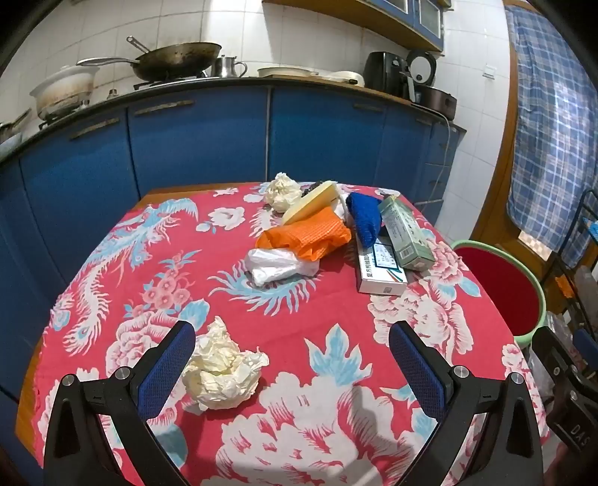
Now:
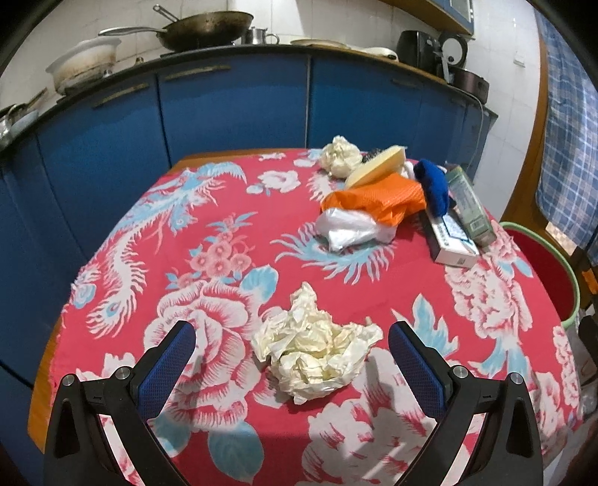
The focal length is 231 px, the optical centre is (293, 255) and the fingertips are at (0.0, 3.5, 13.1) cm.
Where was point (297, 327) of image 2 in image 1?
[203, 352]
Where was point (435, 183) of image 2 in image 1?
[360, 216]
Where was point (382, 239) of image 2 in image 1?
[306, 273]
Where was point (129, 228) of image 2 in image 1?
[97, 262]
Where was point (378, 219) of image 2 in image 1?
[298, 256]
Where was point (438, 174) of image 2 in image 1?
[367, 205]
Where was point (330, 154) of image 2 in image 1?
[272, 190]
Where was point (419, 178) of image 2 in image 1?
[349, 211]
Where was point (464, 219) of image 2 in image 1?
[394, 248]
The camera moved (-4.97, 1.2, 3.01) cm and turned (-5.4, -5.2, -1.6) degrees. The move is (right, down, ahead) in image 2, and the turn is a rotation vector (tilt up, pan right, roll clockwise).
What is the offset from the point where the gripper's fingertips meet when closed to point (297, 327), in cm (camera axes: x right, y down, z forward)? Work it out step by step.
In image 1: (203, 352)
Lens distortion: too large to triangulate
Estimated depth ≈ 11.1 cm
Right of the camera = (x - centre x) × depth / focal length = (297 - 293) × 11.1 / 231 = 0.2 cm
Down from the camera = (y - centre y) × depth / focal length = (327 - 255) × 11.1 / 231 = 3.5 cm
From the fingertips = (right, down, depth) - fingertips = (0.2, 3.5, 11.1) - (0.0, 3.5, 13.1) = (0.2, 0.0, -2.0) cm
If I closed now, would that point be between the fingertips? yes
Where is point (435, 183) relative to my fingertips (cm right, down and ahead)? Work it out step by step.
In image 1: (360, 216)
Lens distortion: too large to triangulate
Estimated depth ≈ 19.2 cm
Right of the camera ≈ 14.3 cm
Down from the camera ≈ -7.2 cm
From the fingertips = (right, down, depth) - fingertips = (14.3, -7.2, 19.2) - (0.0, 3.5, 13.1) = (14.3, -10.7, 6.1) cm
If I closed now, would that point be between the fingertips? no
